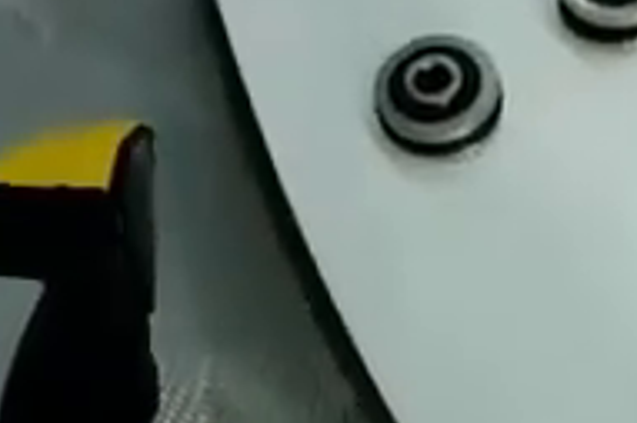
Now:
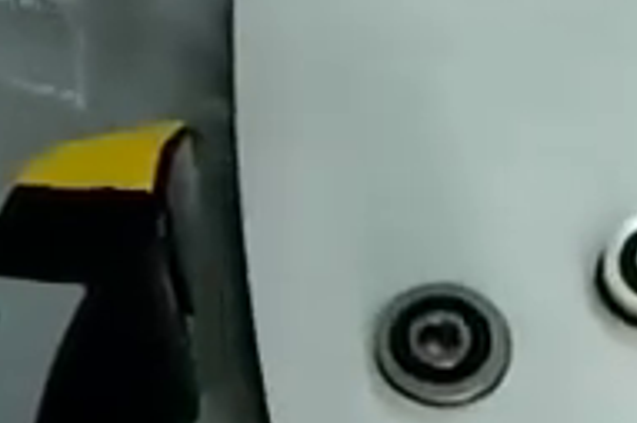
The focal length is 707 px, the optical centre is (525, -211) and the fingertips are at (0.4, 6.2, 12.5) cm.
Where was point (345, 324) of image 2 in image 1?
[346, 102]
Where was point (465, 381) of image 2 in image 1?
[461, 116]
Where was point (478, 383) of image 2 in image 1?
[473, 118]
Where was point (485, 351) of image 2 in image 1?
[475, 85]
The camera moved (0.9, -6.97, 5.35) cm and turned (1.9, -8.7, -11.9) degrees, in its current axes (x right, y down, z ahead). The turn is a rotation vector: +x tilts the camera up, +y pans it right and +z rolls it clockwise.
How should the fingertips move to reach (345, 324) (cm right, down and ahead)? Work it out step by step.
In image 1: (346, 102)
Lens distortion: too large to triangulate
Estimated depth ≈ 18.3 cm
Right of the camera ≈ -6.1 cm
Down from the camera ≈ 18.2 cm
Offset = (right, down, depth) - fingertips = (-6.1, 18.2, 18.3) - (0.4, 6.2, 12.5) = (-6.5, 12.0, 5.8) cm
If I closed now, would that point be between the fingertips? no
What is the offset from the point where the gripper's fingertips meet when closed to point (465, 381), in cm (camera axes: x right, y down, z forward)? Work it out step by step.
In image 1: (461, 116)
Lens distortion: too large to triangulate
Estimated depth ≈ 15.5 cm
Right of the camera ≈ -1.8 cm
Down from the camera ≈ 17.7 cm
Offset = (right, down, depth) - fingertips = (-1.8, 17.7, 15.5) - (0.4, 6.2, 12.5) = (-2.2, 11.5, 3.0) cm
If I closed now, would that point be between the fingertips? no
